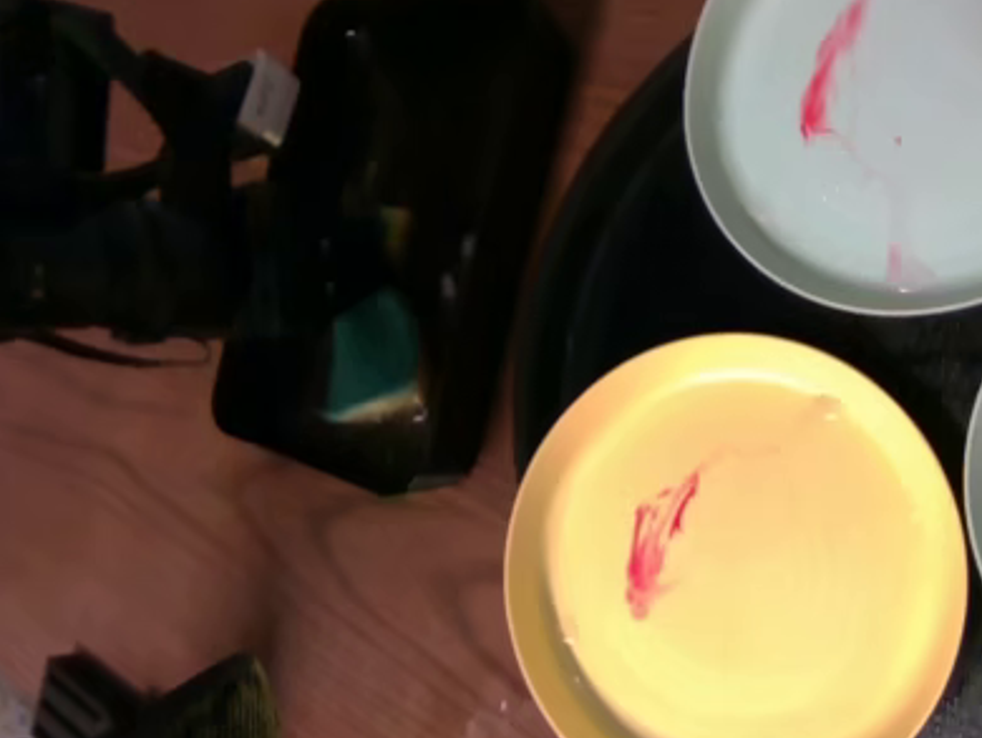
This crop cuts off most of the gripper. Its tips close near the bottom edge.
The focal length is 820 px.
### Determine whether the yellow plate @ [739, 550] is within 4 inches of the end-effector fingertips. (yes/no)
no

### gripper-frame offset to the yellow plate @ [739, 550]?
right: 2.0 inches / down: 4.7 inches / forward: 8.1 inches

